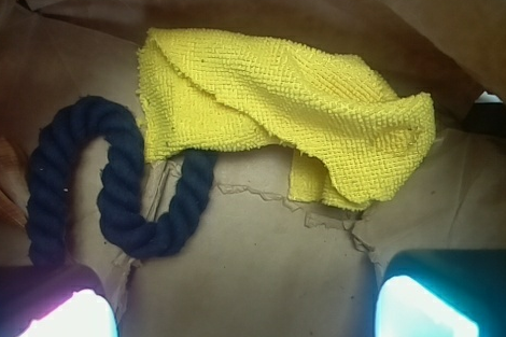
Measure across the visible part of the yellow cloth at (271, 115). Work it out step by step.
True span ~ 13.7 cm
Endpoints: (139, 86), (427, 150)
Span in the image = sqrt((427 - 139)**2 + (150 - 86)**2) = 295 px
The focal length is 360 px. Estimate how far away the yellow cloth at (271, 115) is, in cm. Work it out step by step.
Depth = focal length * true span / span in the image = 360 * 13.7 / 295 = 16.7 cm
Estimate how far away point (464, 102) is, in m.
0.15
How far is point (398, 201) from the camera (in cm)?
16.8
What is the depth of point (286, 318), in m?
0.17
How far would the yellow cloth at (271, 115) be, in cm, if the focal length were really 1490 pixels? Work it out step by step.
Depth = focal length * true span / span in the image = 1490 * 13.7 / 295 = 69.2 cm
